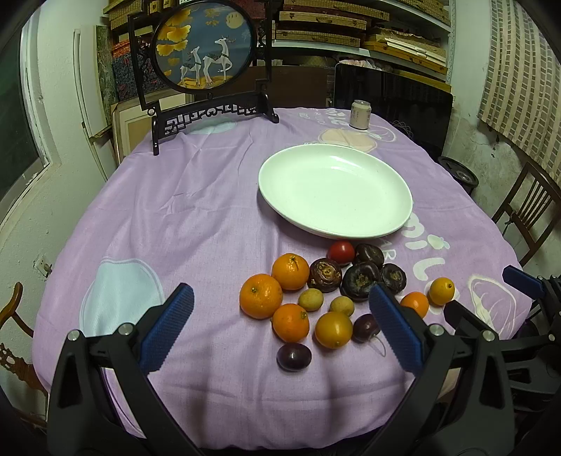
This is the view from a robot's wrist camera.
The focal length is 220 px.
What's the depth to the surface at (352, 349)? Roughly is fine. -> about 18cm
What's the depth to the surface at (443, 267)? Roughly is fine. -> about 24cm
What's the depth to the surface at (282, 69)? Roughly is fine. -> about 105cm
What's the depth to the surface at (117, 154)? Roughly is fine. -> about 116cm
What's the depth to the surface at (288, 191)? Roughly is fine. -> about 35cm
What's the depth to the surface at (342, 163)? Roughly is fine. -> about 41cm
